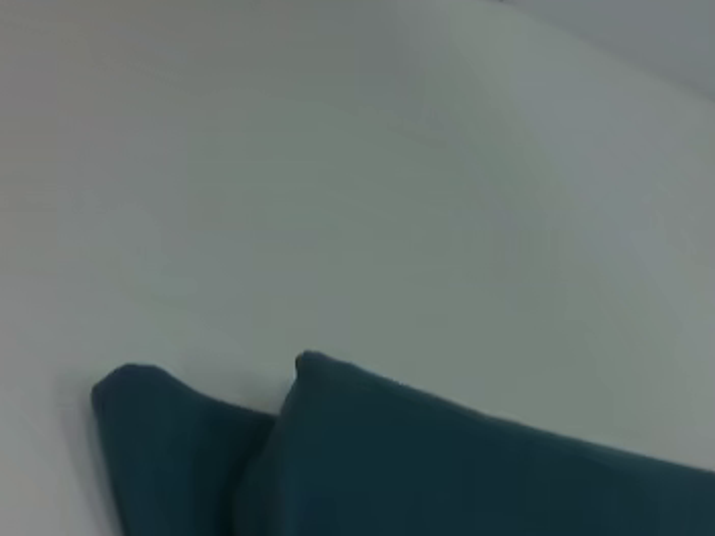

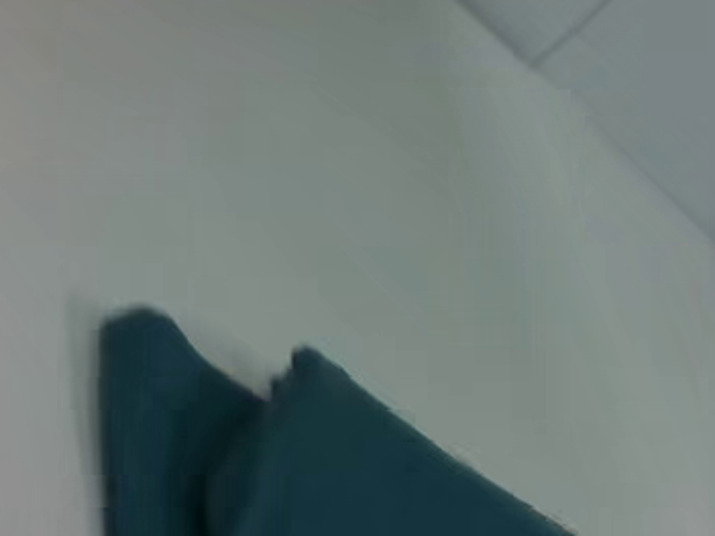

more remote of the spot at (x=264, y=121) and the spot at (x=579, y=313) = the spot at (x=579, y=313)
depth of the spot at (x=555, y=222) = 82.1 cm
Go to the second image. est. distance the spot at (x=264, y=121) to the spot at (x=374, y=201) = 7.2 cm
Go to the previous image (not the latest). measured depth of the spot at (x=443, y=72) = 78.4 cm
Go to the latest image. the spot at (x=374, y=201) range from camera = 58.3 cm
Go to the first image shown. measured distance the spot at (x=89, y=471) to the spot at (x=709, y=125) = 85.8 cm
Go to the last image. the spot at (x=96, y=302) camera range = 35.0 cm
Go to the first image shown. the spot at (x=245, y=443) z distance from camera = 35.0 cm
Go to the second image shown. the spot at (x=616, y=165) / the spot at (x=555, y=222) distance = 31.8 cm
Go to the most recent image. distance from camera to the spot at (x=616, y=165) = 111.7 cm
